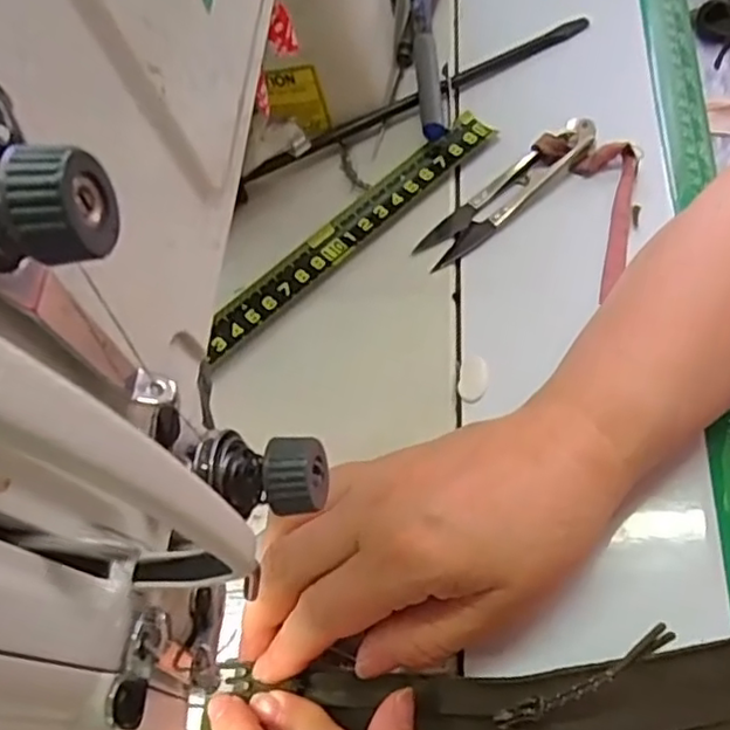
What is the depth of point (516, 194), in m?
0.329
